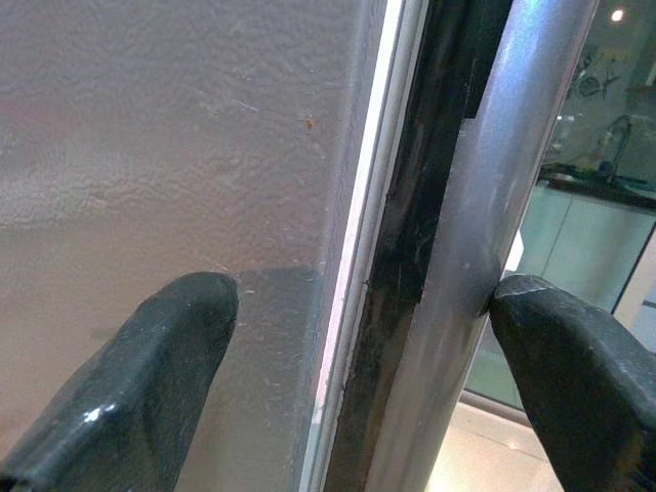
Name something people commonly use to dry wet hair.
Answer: A hairdryer
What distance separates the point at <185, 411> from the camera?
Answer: 74 mm
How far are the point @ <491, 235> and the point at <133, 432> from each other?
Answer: 75 mm
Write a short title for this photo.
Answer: Gripper at a Grey Panel's Edge
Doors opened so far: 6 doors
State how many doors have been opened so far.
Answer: So far, 6 doors have been opened.
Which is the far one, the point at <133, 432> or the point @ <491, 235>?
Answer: the point @ <491, 235>
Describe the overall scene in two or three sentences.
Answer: Two dark gripper fingers are positioned near the edge of a grey, textured panel with a shiny rounded metallic edge. Behind it on the right is a kitchen area with a tap, a dark countertop and pale cabinets. The floor at the bottom is light-coloured.
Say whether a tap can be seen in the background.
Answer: Yes, on the right.
